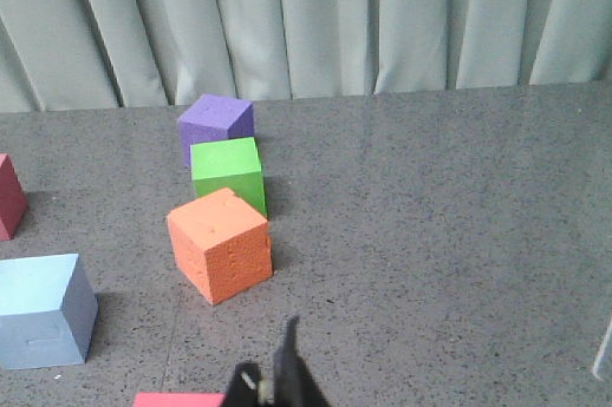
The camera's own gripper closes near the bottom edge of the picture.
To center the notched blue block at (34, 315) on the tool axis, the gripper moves 6 in left and 5 in down.
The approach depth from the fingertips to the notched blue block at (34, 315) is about 10 in.
